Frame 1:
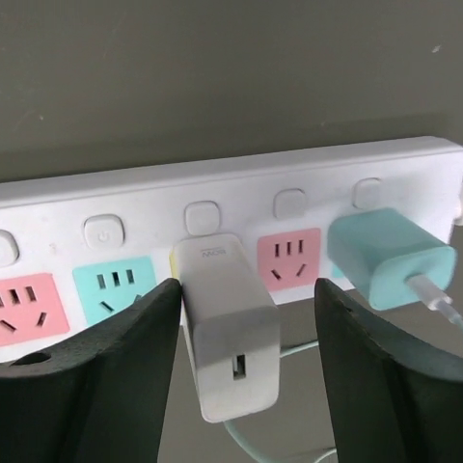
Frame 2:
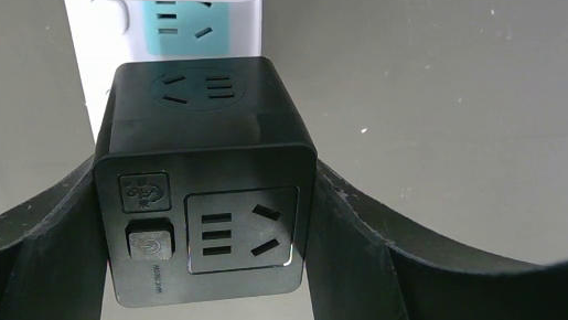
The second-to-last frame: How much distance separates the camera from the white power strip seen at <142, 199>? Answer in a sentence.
Along the camera's viewing axis, the white power strip seen at <142, 199> is 0.158 m out.
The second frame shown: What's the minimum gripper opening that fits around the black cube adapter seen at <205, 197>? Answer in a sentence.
The real-world width of the black cube adapter seen at <205, 197> is close to 0.056 m.
